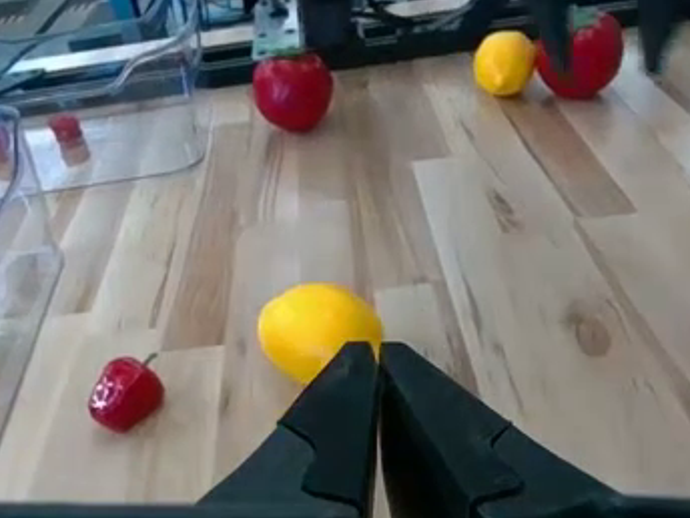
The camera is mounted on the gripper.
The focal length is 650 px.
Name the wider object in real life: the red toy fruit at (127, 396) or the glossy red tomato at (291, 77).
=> The glossy red tomato.
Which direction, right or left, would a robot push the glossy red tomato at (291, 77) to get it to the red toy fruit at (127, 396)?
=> Left.
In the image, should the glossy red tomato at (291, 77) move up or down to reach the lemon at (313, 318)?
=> Down.
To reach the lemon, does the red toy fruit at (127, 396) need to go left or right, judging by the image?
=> Right.
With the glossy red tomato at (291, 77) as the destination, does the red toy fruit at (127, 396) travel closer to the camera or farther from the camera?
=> Farther.
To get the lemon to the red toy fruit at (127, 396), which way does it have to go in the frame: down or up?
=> Down.
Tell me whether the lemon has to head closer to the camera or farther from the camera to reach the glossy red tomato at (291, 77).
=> Farther.
